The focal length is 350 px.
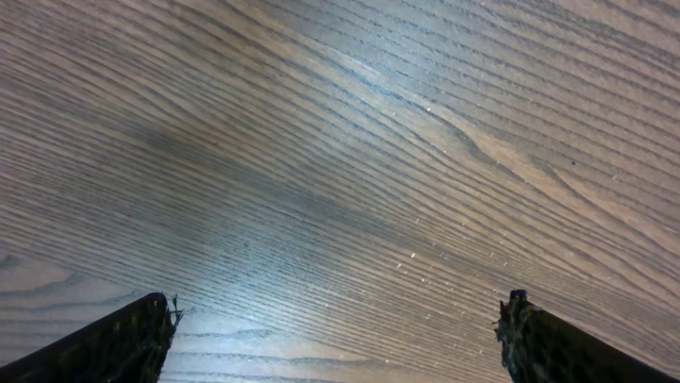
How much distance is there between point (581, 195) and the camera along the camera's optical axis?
21.9 centimetres

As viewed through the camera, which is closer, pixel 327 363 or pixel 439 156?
pixel 439 156

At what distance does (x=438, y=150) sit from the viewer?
0.643ft

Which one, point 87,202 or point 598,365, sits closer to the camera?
point 598,365

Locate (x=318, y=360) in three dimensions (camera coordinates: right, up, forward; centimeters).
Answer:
(-1.5, -11.0, 22.5)

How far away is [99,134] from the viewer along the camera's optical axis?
0.17 m

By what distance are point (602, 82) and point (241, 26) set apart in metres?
0.20

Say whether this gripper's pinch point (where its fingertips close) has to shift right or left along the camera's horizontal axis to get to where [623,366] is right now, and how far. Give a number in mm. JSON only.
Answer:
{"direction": "right", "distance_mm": 51}

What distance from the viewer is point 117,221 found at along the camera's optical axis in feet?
0.59

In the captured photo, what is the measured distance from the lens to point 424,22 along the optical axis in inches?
6.89

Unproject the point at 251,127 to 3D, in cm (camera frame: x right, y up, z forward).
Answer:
(-4.6, 3.3, 17.7)

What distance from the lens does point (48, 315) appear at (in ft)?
0.62

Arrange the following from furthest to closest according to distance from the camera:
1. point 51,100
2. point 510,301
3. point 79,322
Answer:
point 510,301
point 79,322
point 51,100

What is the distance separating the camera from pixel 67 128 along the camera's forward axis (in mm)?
164

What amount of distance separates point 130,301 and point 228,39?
0.15 m

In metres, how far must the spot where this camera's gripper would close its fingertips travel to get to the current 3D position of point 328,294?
0.12

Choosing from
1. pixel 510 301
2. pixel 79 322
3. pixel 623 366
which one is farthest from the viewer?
pixel 510 301

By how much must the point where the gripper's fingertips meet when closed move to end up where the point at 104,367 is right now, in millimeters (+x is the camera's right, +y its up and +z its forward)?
(-48, -3, -24)

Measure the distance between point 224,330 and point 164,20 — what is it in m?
0.17

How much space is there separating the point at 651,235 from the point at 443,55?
200 mm

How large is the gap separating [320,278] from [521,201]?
13.3 centimetres

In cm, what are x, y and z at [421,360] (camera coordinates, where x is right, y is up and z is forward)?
(5.5, -11.7, 23.9)

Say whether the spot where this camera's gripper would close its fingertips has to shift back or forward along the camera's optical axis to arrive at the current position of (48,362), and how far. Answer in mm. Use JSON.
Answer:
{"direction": "back", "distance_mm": 36}

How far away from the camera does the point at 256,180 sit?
18.5 centimetres

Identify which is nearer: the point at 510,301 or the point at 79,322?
the point at 79,322

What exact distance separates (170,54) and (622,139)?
26.2 centimetres

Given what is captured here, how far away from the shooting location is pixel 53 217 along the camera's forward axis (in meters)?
0.17
